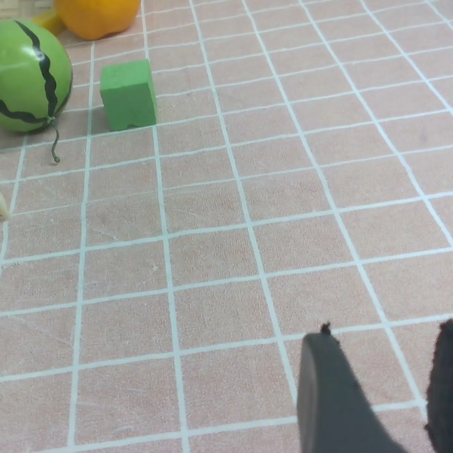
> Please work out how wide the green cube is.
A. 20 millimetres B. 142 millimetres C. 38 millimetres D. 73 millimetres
C
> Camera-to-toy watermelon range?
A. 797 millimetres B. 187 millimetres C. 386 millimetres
C
